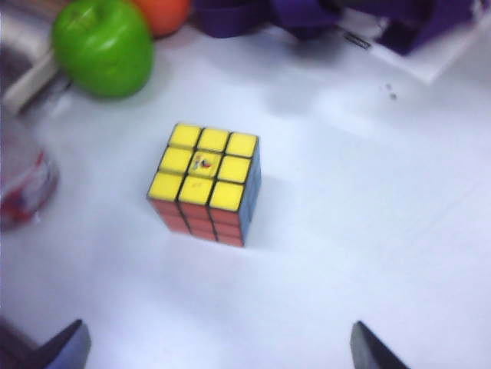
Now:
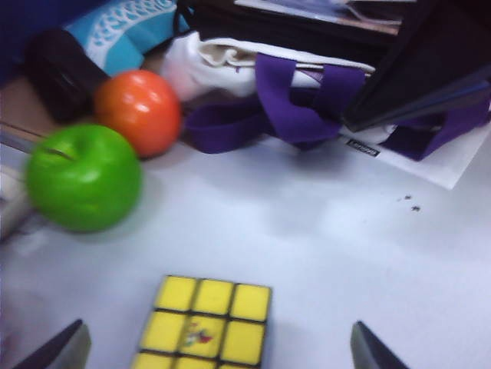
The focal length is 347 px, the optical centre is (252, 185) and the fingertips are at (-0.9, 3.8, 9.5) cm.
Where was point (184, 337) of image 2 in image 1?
[191, 163]
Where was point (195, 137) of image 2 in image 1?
[202, 19]
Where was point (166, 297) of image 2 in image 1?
[178, 138]
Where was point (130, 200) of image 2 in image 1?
[144, 71]
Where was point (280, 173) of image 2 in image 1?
[279, 60]
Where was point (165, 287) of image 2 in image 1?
[176, 131]
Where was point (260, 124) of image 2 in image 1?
[263, 10]
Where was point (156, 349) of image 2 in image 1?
[171, 170]
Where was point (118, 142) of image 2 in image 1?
[133, 12]
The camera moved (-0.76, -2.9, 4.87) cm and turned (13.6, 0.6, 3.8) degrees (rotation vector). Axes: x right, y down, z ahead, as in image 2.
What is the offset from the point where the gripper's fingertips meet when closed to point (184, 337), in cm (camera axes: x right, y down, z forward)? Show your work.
In image 1: (191, 163)
Lens distortion: small
With the camera's turn undone = (191, 163) rotated by (-13.6, -0.6, -3.8) degrees = (188, 250)
Disparity in y = 250 − 337 = -87 px
Pixels from centre = 250 − 185 = 65 px
Depth = (focal length × move down − pixels from centre × move ahead) / disparity = (347 × (-2.9) − 65 × 4.87) / (-87) = (-1006.3 − 316.55) / (-87) = -1322.85 / (-87) = 15.2 cm
Right of the camera = (x − centre x) × depth / focal length = (184 − 252) × 15.2 / 347 = -3.0 cm
Down from the camera = (y − centre y) × depth / focal length = (337 − 185) × 15.2 / 347 = 6.7 cm
From the fingertips = (right, down, depth) − fingertips = (-3.0, 6.7, 15.2) − (-0.9, 3.8, 9.5) = (-2.1, 2.9, 5.7) cm
Is that point where the fingertips would close? no
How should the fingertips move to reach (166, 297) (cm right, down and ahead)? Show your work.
In image 1: (178, 138)
Lens distortion: small
With the camera's turn undone = (178, 138) rotated by (-13.6, -0.6, -3.8) degrees = (174, 226)
Disparity in y = 226 − 297 = -71 px
Pixels from centre = 226 − 185 = 41 px
Depth = (focal length × move down − pixels from centre × move ahead) / disparity = (347 × (-2.9) − 41 × 4.87) / (-71) = (-1006.3 − 199.67) / (-71) = -1205.97 / (-71) = 17.0 cm
Right of the camera = (x − centre x) × depth / focal length = (166 − 252) × 17.0 / 347 = -4.2 cm
Down from the camera = (y − centre y) × depth / focal length = (297 − 185) × 17.0 / 347 = 5.5 cm
From the fingertips = (right, down, depth) − fingertips = (-4.2, 5.5, 17.0) − (-0.9, 3.8, 9.5) = (-3.3, 1.7, 7.5) cm
Is that point where the fingertips would close? no
